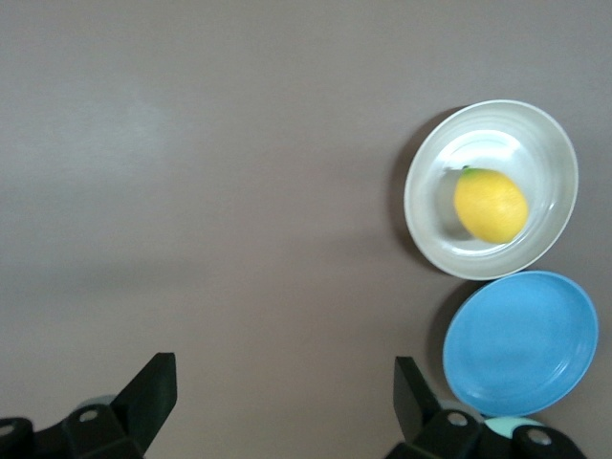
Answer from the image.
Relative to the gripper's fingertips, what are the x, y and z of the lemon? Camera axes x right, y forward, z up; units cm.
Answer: (19.1, 20.1, 8.8)
